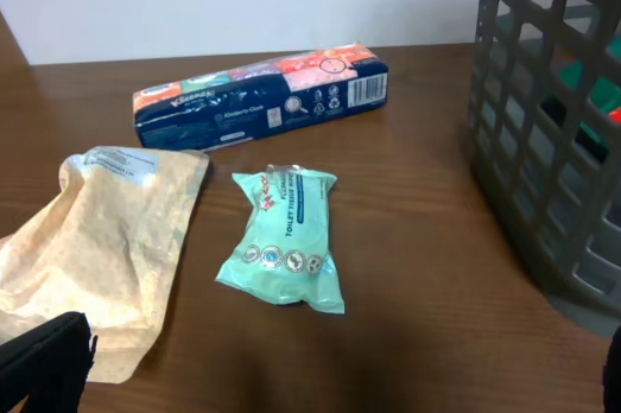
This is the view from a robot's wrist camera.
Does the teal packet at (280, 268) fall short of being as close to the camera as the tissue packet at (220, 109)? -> no
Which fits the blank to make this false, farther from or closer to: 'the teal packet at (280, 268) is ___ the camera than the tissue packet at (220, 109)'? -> farther from
